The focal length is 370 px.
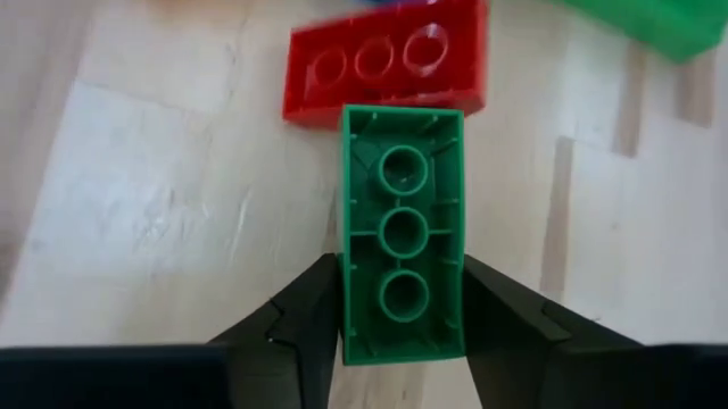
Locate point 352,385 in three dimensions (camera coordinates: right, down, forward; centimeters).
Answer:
(-0.5, 6.2, 12.8)

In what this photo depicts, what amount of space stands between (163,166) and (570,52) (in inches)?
6.78

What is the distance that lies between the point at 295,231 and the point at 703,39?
0.638ft

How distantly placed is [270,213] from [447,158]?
0.063 m

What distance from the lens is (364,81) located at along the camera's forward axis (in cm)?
11.1

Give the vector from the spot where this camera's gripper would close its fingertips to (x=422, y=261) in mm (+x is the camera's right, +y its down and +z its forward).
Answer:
(5, -5, -14)

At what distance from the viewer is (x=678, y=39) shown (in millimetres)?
163

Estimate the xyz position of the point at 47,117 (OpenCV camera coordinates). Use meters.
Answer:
(-0.098, -0.028, 0.111)

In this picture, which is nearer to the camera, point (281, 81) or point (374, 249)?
point (374, 249)

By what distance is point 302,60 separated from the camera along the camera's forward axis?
0.123 m

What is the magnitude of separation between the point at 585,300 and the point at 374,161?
0.393ft

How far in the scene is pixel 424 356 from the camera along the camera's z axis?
0.089m

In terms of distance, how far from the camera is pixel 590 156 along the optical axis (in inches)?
6.34

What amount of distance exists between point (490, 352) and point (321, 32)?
10.6 centimetres

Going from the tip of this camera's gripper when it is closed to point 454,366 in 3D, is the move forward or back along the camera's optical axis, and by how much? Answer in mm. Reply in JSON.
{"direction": "forward", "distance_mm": 28}

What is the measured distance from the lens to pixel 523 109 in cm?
15.4

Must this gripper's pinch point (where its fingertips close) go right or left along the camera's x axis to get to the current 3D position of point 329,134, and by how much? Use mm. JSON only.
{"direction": "left", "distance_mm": 23}

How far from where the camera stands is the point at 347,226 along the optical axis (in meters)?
0.087

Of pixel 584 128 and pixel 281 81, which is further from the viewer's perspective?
pixel 584 128

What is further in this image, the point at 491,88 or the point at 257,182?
the point at 491,88

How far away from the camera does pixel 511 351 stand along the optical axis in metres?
0.069

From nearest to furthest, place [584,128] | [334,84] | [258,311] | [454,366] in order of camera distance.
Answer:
[258,311] < [334,84] < [454,366] < [584,128]

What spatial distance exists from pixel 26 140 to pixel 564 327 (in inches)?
5.90

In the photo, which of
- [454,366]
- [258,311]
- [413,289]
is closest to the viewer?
[258,311]

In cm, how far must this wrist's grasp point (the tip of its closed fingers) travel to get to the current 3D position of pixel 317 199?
4.1

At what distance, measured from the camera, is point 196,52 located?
124mm

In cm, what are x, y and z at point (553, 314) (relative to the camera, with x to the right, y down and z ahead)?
(3.5, 2.0, 6.8)
